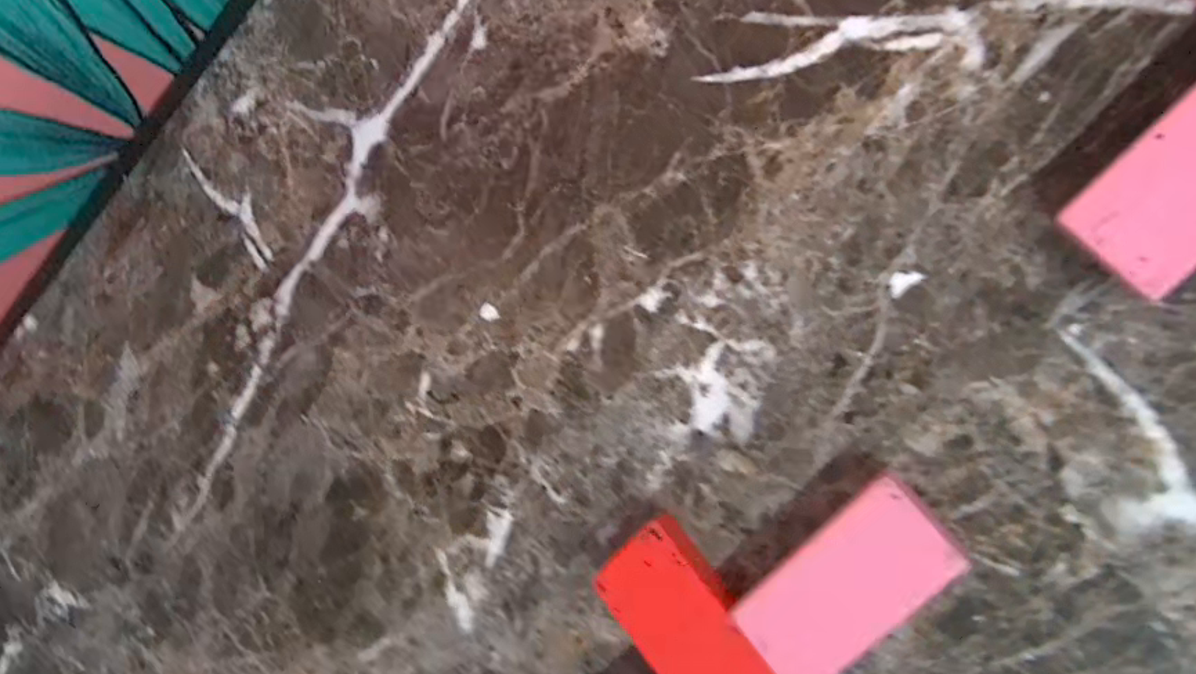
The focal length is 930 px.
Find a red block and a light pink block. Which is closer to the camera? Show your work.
Red block: at (661, 588), depth ≈ 28.5 cm
Light pink block: at (855, 583), depth ≈ 25.8 cm
Compare the depths: 25.8 < 28.5
Closer: light pink block
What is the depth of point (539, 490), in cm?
32.2
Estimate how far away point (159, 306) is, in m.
0.42
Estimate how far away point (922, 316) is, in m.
0.27
